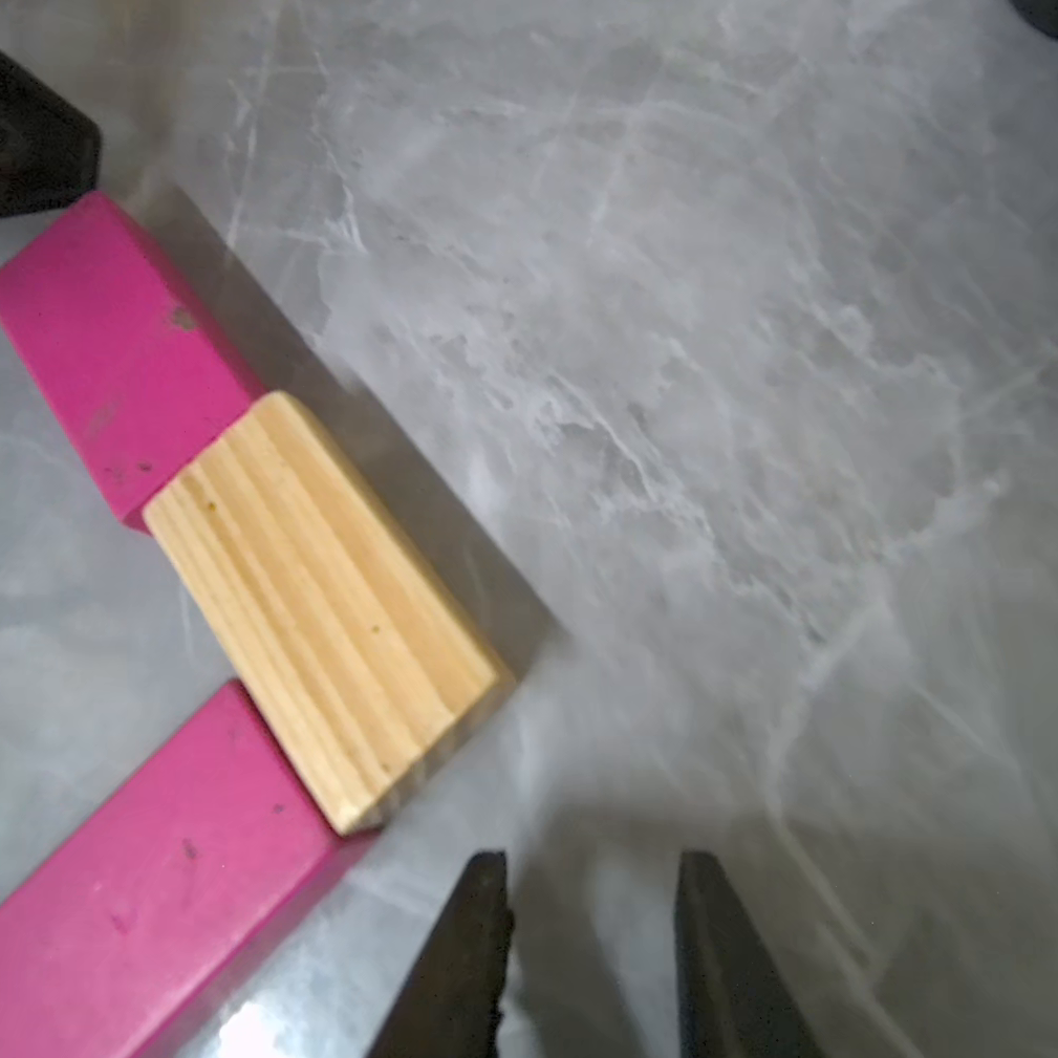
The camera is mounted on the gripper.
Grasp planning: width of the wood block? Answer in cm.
3.1 cm

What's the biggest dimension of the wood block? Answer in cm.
6.1 cm

